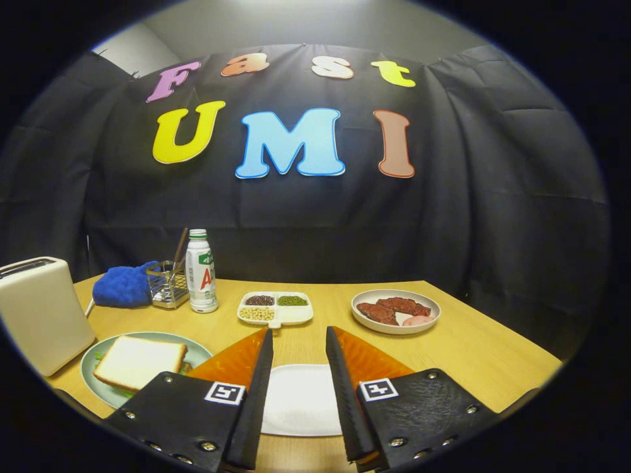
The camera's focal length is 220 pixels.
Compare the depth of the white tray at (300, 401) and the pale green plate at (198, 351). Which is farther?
pale green plate
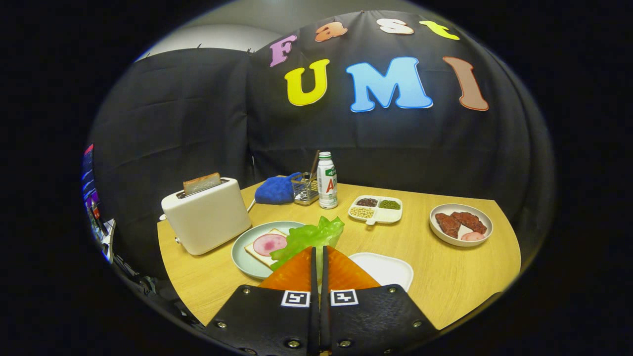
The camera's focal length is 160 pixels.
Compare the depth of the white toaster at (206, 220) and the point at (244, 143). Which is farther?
point at (244, 143)
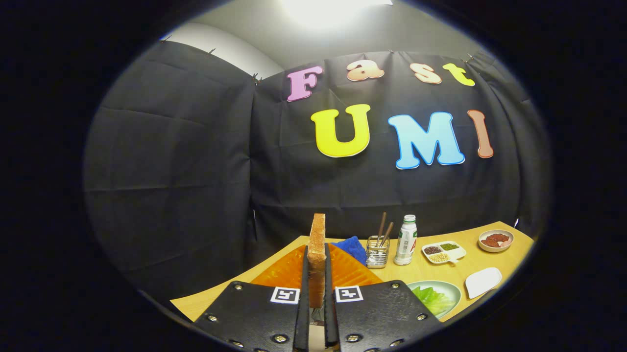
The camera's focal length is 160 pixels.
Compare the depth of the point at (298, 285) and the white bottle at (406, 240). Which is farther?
white bottle at (406, 240)
